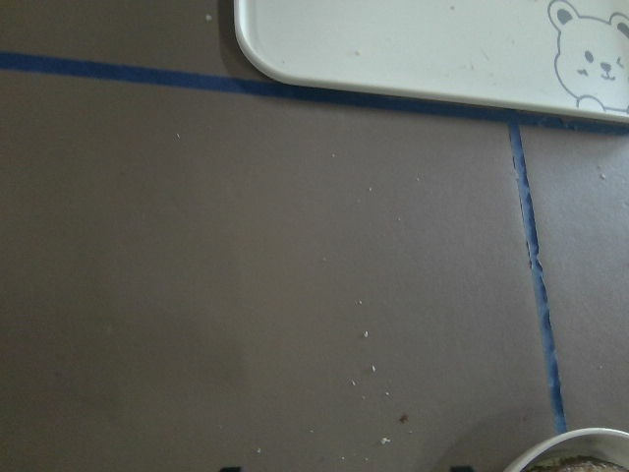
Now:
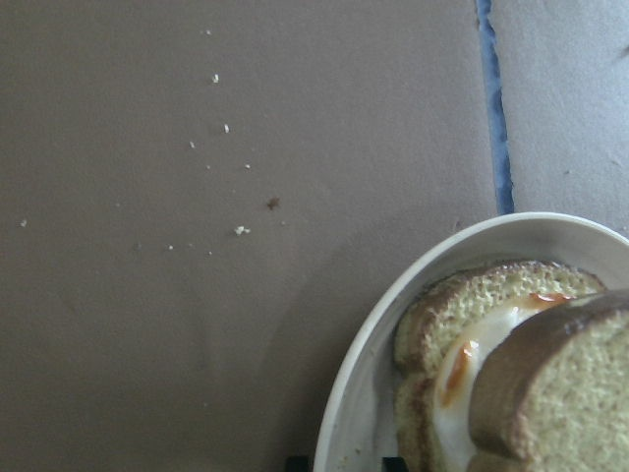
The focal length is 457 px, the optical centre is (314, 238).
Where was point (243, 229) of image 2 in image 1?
[386, 440]
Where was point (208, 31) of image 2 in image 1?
[361, 301]
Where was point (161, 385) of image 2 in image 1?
out of view
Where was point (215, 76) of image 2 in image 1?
[366, 331]
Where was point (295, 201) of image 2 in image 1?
[417, 415]
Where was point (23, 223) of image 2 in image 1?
[258, 449]
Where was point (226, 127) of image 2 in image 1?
[373, 367]
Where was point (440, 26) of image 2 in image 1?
[506, 272]
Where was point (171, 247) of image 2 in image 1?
[343, 457]
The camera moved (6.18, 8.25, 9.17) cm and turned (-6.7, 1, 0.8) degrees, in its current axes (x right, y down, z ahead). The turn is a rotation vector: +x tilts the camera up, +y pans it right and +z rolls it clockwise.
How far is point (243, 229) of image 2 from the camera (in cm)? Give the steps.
Match in image 1: (386, 440)
Lens distortion: small
Without the rotation = (386, 440) rotated by (6.7, -1, -0.8) degrees = (377, 378)
Parallax in y = 378 − 229 = 149 px
Pixels from centre = 378 − 238 = 140 px
Depth = (focal length × move down − pixels from centre × move ahead) ÷ parallax = (457 × 8.25 − 140 × 9.17) ÷ 149 = (3770.25 − 1283.8) ÷ 149 = 2486.45 ÷ 149 = 16.7 cm
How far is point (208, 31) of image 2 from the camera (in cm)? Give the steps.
Match in image 1: (361, 301)
Lens distortion: small
Without the rotation = (361, 301) rotated by (6.7, -1, -0.8) degrees = (353, 247)
Parallax in y = 247 − 31 = 216 px
Pixels from centre = 247 − 238 = 9 px
Depth = (focal length × move down − pixels from centre × move ahead) ÷ parallax = (457 × 8.25 − 9 × 9.17) ÷ 216 = (3770.25 − 82.53) ÷ 216 = 3687.72 ÷ 216 = 17.1 cm
